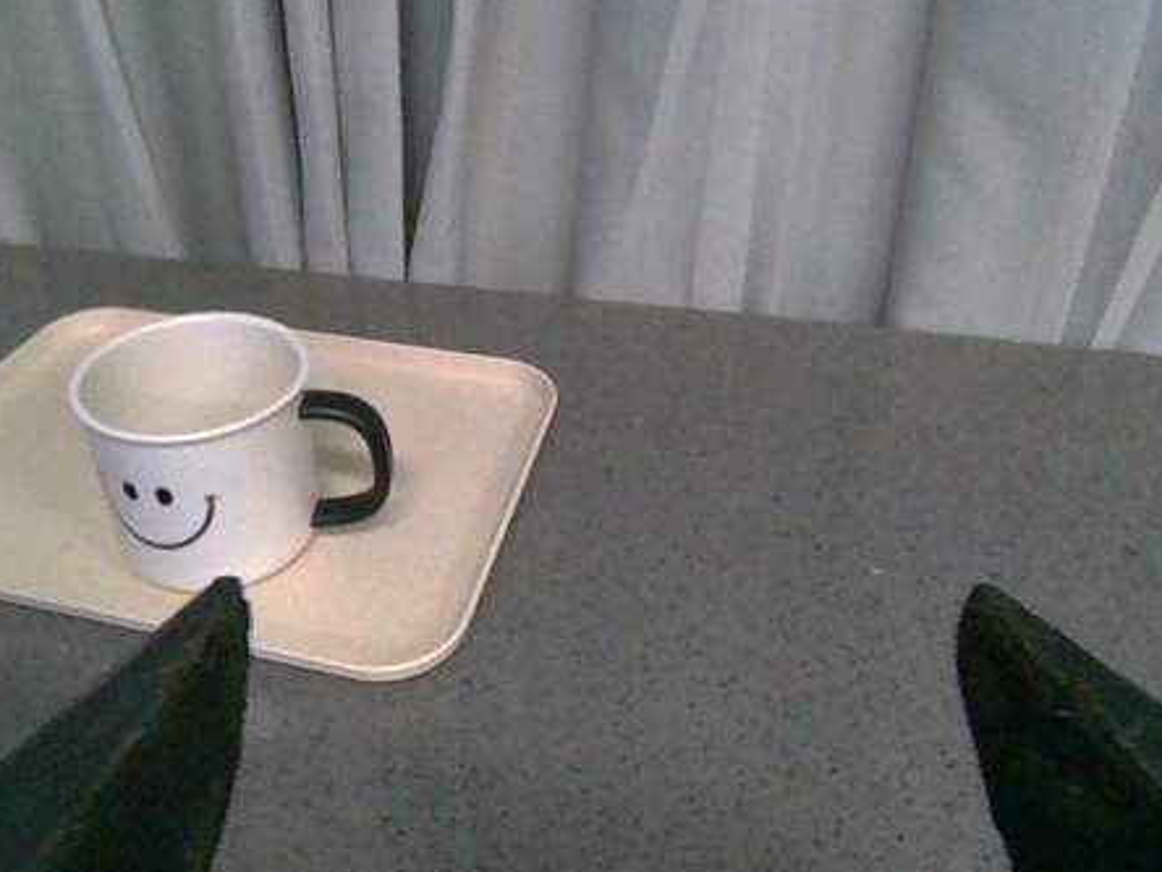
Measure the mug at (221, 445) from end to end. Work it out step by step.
True span ≈ 10.7 cm
Edges: (103, 488), (357, 398)
Span in pixels = √((357 - 103)² + (488 - 398)²) = 269 px
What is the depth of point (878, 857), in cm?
34.0
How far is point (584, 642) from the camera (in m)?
0.420
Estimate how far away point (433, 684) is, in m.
0.402
